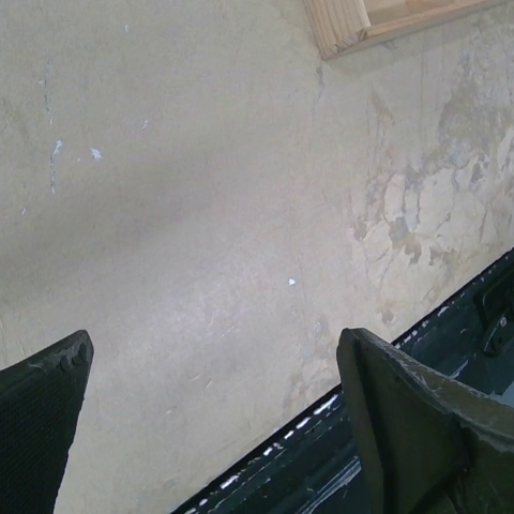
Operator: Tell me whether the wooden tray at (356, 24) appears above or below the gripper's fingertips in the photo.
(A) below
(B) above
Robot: (B)
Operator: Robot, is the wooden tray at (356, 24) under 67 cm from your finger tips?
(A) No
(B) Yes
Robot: (B)
